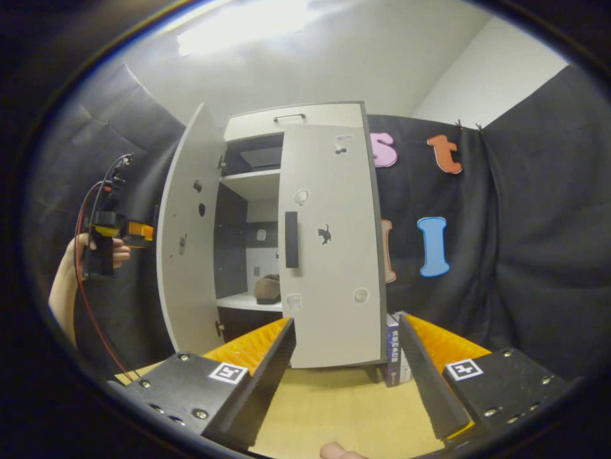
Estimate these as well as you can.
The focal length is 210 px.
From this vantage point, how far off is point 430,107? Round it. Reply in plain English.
The camera sees point 430,107 at a depth of 156 cm.

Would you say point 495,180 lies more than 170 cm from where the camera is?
Nope.

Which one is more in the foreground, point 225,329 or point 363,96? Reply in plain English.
Of point 225,329 and point 363,96, the shallower in depth is point 225,329.

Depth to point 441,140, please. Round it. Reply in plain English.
Point 441,140 lies at roughly 85 cm from the camera.

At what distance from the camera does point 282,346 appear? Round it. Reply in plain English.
From the lens, point 282,346 is about 11 cm away.

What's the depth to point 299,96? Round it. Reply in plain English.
The estimated depth of point 299,96 from the camera is 189 cm.

